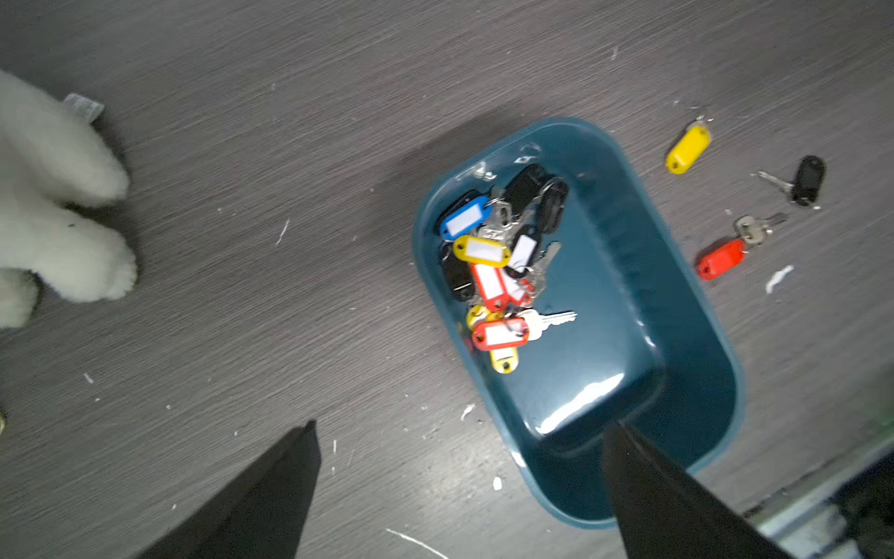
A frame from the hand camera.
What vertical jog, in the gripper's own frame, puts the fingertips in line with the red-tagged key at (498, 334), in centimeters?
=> down by 7.3
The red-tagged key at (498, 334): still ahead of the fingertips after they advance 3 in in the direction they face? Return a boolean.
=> true
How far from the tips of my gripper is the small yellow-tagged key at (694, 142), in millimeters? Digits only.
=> 331
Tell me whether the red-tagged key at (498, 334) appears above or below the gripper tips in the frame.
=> above
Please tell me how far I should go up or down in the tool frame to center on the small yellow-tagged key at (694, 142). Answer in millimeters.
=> up by 57
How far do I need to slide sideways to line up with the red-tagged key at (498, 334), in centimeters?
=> right by 3.7
